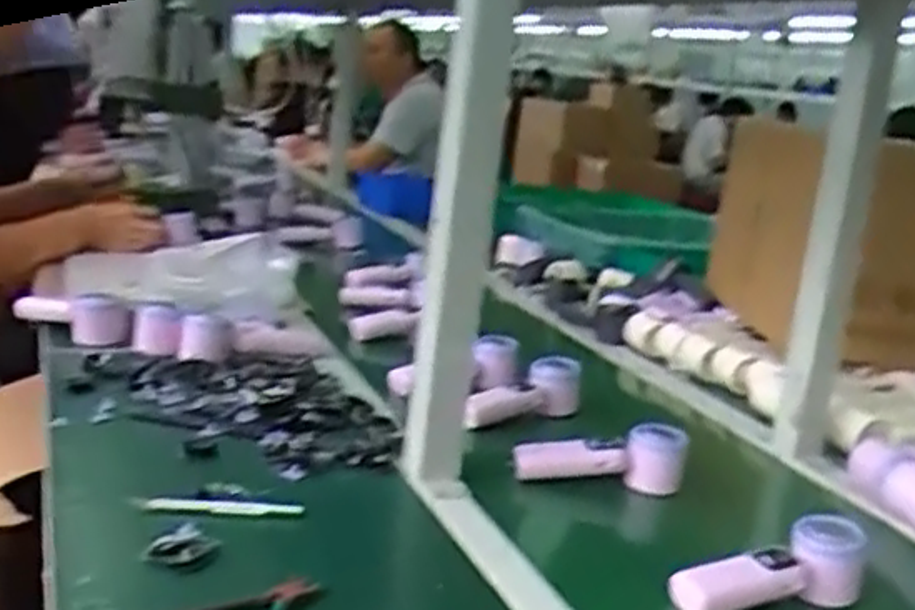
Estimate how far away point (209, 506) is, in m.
0.811
